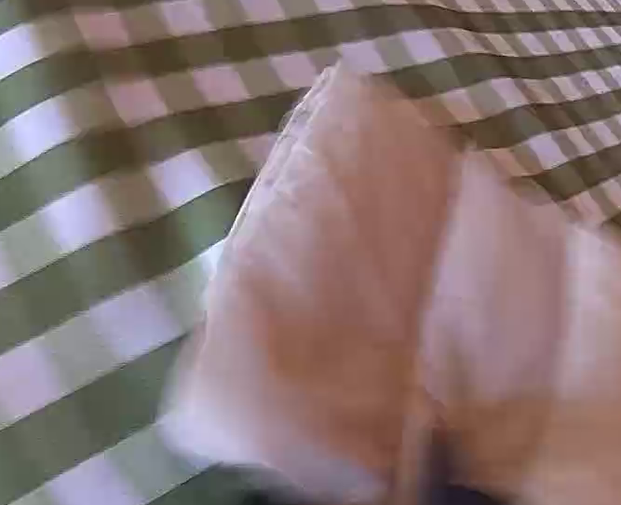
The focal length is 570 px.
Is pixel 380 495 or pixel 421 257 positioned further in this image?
pixel 421 257

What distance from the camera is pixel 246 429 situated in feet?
0.33

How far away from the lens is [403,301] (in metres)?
0.13

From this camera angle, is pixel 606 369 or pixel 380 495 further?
pixel 606 369

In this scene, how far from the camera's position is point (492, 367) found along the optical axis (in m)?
0.13

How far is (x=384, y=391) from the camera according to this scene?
11.7 cm

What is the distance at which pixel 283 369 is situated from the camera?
109 millimetres

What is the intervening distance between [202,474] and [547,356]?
89 mm

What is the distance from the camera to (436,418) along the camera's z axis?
117 millimetres

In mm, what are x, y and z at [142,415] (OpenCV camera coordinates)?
(-36, 34, 115)

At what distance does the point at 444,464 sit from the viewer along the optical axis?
11.1 cm

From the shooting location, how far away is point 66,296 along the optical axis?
12.3 centimetres

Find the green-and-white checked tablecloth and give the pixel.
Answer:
(20, 170)

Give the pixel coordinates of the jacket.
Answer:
(606, 337)

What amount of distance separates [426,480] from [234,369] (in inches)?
1.76

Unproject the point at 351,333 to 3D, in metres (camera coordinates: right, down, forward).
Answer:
(0.009, 0.017, 0.119)

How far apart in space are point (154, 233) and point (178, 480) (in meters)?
0.06
